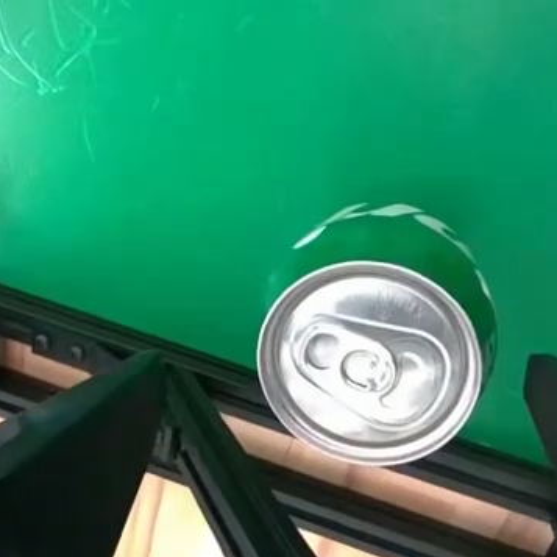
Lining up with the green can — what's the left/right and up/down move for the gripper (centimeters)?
right 0.7cm; up 0.6cm
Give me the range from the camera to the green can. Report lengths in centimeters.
11.2cm
